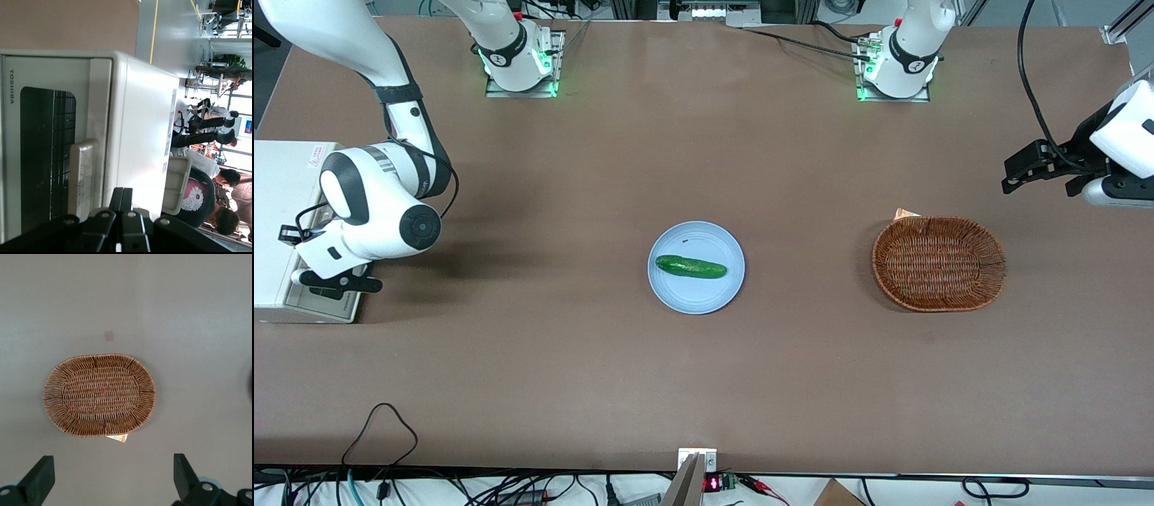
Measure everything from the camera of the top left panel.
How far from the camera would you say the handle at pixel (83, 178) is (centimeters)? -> 18.1
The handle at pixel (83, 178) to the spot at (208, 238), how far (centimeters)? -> 11.9
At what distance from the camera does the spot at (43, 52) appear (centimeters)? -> 22.1
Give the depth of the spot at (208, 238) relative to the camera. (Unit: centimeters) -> 8.8
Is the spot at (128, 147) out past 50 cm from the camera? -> no
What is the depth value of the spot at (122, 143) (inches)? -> 8.0
